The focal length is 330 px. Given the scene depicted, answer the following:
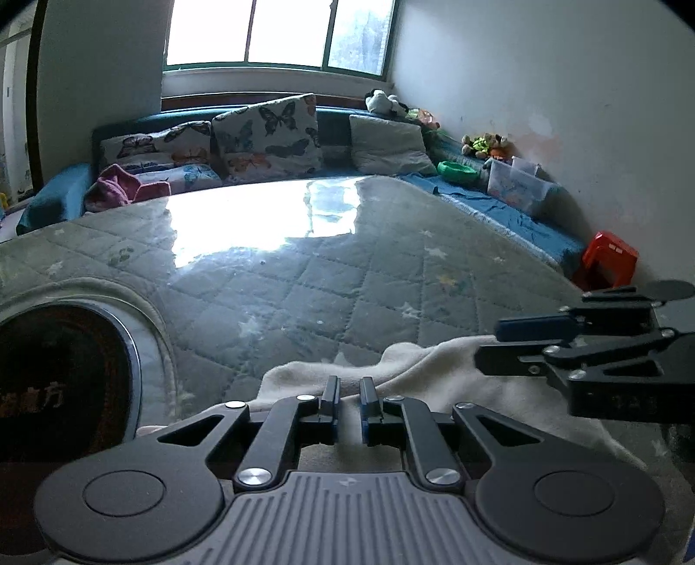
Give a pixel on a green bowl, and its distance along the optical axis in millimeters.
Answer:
(456, 171), 1866 millimeters

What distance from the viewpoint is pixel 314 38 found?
2.05 metres

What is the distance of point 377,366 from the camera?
198 millimetres

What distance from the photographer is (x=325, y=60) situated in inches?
87.32

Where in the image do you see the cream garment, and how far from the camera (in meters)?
(439, 378), 0.182 meters

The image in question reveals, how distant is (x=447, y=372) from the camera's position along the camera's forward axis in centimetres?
18.5

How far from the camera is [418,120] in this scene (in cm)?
213.5

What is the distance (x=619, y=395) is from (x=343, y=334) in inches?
7.25

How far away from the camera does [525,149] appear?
1764 millimetres

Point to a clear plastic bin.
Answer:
(519, 191)

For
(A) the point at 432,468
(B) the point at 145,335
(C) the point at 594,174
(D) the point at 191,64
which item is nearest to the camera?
(A) the point at 432,468

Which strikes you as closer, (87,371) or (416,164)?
(87,371)

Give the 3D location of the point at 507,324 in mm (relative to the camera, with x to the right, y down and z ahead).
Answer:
(102, 12, 191)

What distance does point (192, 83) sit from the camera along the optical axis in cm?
173.6

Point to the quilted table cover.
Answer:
(348, 278)

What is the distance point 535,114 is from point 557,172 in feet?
1.38

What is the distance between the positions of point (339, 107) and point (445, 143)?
2.831 ft

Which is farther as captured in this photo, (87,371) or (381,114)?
(381,114)

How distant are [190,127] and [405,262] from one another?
5.219 ft

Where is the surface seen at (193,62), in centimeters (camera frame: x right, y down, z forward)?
(-118.5, -184.9, 171.7)

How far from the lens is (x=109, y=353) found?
0.19m
